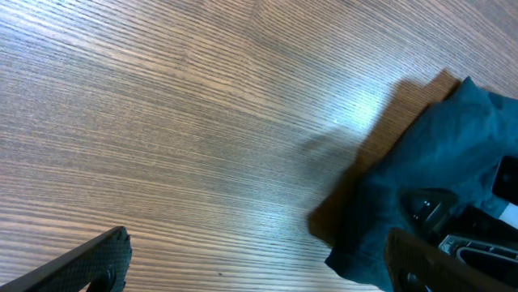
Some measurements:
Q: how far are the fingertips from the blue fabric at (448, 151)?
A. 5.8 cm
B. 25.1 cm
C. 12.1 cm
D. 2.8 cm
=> B. 25.1 cm
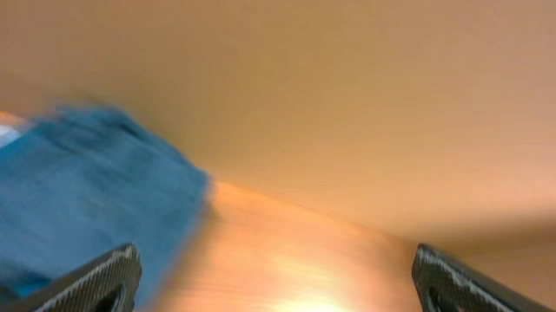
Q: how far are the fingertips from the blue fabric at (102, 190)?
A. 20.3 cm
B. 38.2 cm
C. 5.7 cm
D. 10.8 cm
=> B. 38.2 cm
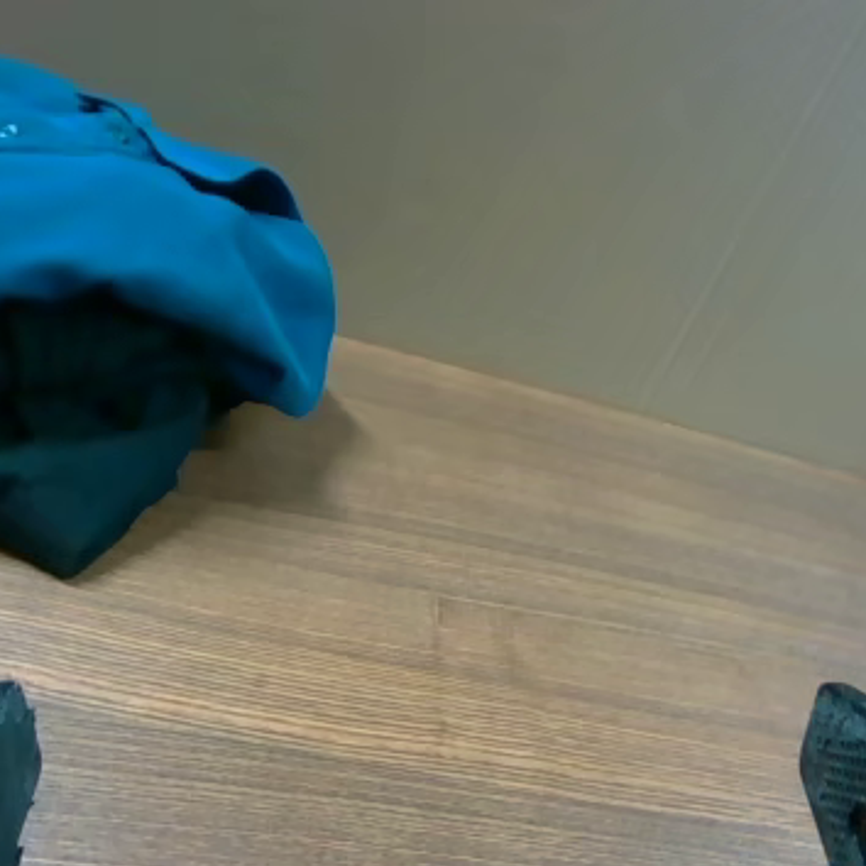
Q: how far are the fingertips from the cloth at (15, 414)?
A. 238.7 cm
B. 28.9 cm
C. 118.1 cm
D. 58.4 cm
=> B. 28.9 cm
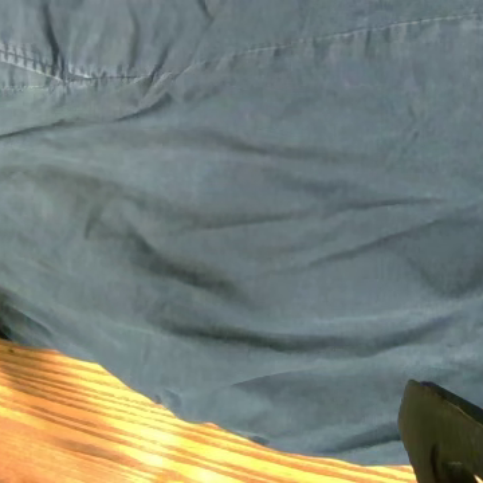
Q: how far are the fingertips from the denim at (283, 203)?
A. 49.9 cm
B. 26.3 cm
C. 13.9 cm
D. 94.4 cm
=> C. 13.9 cm
